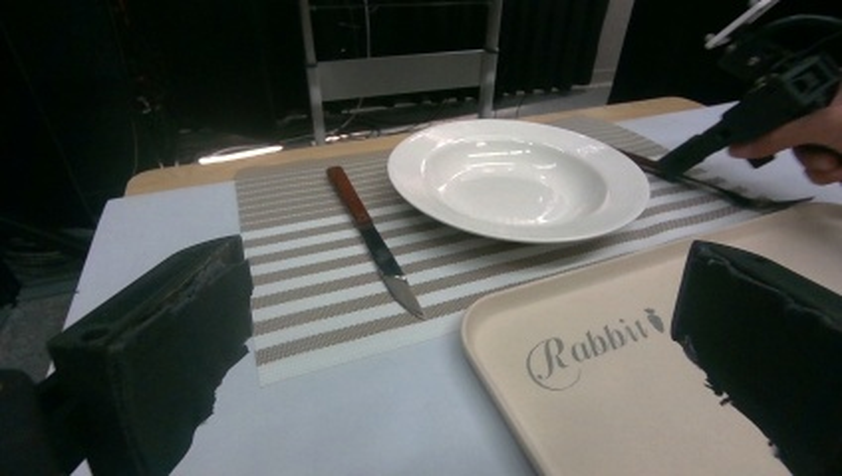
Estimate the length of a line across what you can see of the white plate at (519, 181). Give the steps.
Physical size ≈ 20.5 cm
Opposite edges: (390, 161), (645, 201)
Size in pixels = sqrt((645 - 390)^2 + (201 - 161)^2) = 258 px
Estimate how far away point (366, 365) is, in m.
0.240
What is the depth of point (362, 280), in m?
0.298
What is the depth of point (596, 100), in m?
2.585
